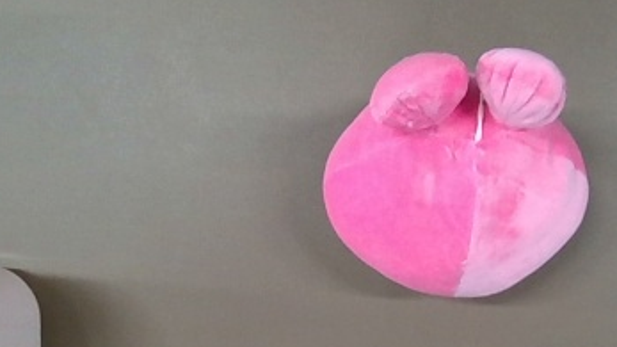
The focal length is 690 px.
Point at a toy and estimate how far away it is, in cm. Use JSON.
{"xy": [454, 184], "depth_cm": 43.0}
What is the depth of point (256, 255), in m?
0.59
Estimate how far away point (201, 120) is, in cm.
58.1
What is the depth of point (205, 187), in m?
0.59
